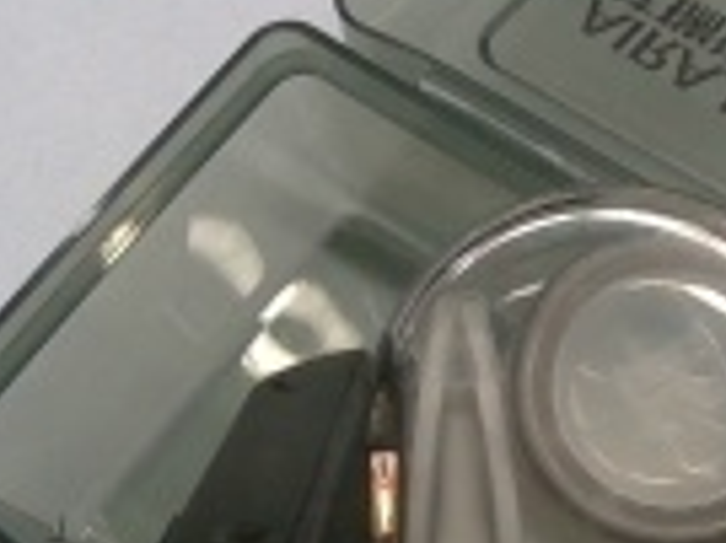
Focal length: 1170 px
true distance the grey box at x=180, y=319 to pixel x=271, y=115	3.2cm.
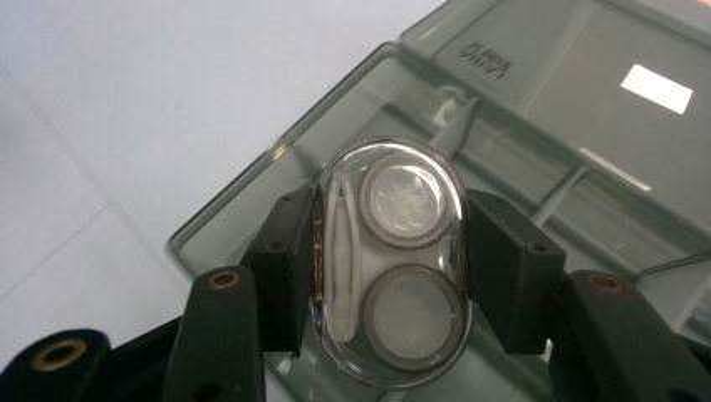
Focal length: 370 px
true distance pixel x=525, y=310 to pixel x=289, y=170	12.2cm.
